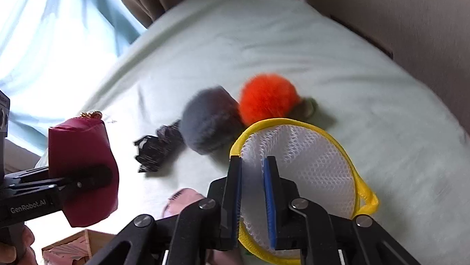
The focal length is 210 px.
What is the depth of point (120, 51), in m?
0.779
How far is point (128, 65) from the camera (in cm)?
48.7
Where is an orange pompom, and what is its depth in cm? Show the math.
Pixel: (268, 96)
Opposite edges: (239, 104), (295, 89)
Size in the image = √((295 − 239)² + (104 − 89)²) = 58 px
Physical size ≈ 6.7 cm
Distance from the camera = focal length × physical size ÷ size in the image = 210 × 6.7 ÷ 58 = 24.3 cm
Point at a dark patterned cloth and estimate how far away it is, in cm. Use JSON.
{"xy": [154, 148], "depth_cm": 30.0}
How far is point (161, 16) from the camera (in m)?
0.519
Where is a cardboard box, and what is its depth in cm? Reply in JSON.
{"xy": [93, 244], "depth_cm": 17.8}
